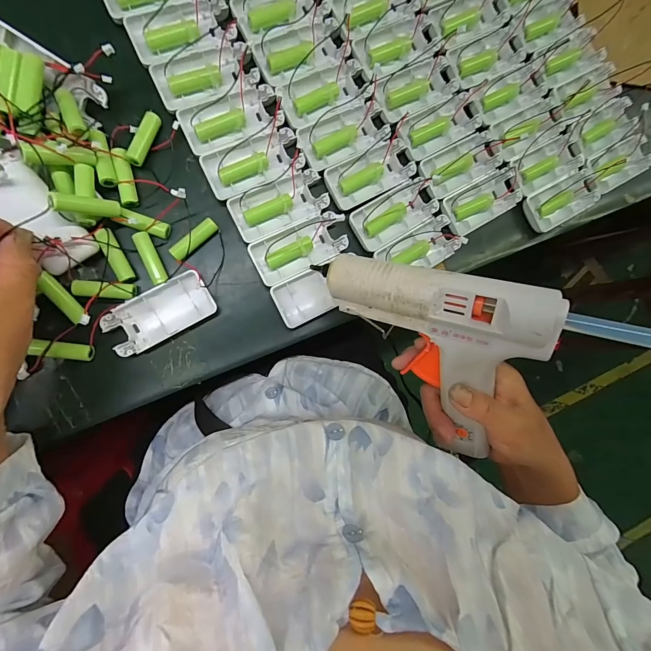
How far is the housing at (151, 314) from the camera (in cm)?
31.3
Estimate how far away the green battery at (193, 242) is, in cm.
32.1
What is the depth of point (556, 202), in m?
0.37
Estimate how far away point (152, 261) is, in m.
0.31
